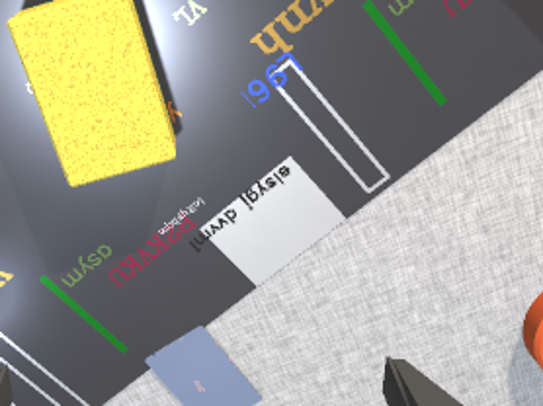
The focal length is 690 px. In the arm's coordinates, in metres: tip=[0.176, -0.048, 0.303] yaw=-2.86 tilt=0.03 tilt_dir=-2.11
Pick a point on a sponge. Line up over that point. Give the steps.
Sponge: pixel (94, 82)
Going straight down, the gripper lands at: (178, 45)
Error right in the picture ≈ -0.050 m
Error up in the picture ≈ -0.014 m
Picture right, in the arm's axes = (cos(yaw), sin(yaw)) = (cos(-2.86), sin(-2.86)) = (-0.961, -0.278)
Picture up, in the arm's axes = (-sin(yaw), cos(yaw)) = (0.278, -0.961)
Move = error right * picture right + error up * picture up = -0.050 * (-0.961, -0.278) + (-0.014) * (0.278, -0.961) = (0.044, 0.027) m
Target = tip + move = (0.176, -0.048) + (0.044, 0.027) = (0.220, -0.021) m
Length of the move = sqrt(0.044^2 + 0.027^2) = 0.052 m
Lined up before the move (within 0.02 m)? 0.052 >= 0.02, so no
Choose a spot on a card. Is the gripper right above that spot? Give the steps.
Card: pixel (204, 377)
Going straight down, the gripper lands at: (178, 45)
Error right in the picture ≈ 0.014 m
Error up in the picture ≈ -0.259 m
Picture right, in the arm's axes = (cos(yaw), sin(yaw)) = (cos(-2.86), sin(-2.86)) = (-0.961, -0.278)
Picture up, in the arm's axes = (-sin(yaw), cos(yaw)) = (0.278, -0.961)
Move = error right * picture right + error up * picture up = 0.014 * (-0.961, -0.278) + (-0.259) * (0.278, -0.961) = (-0.085, 0.245) m
Target = tip + move = (0.176, -0.048) + (-0.085, 0.245) = (0.091, 0.197) m
Length of the move = sqrt((-0.085)^2 + 0.245^2) = 0.259 m
Lined up (within 0.02 m)? 0.259 >= 0.02, so no
